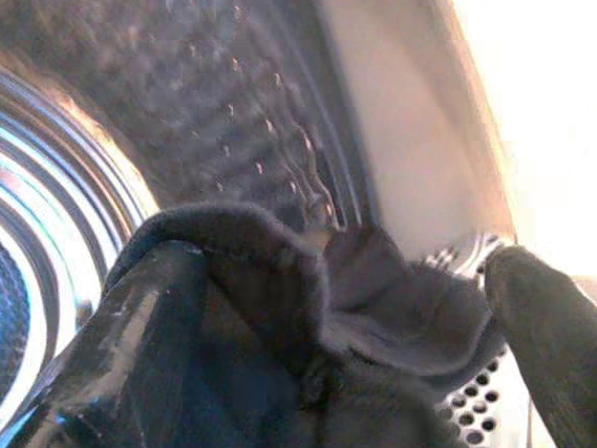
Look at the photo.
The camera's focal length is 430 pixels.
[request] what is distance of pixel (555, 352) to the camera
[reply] 2.9 inches
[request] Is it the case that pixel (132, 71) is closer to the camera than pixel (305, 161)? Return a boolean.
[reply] False
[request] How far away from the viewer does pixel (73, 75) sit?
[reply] 18.3 inches
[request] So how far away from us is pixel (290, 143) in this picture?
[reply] 15.2 inches
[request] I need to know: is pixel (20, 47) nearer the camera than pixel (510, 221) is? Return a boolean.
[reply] False
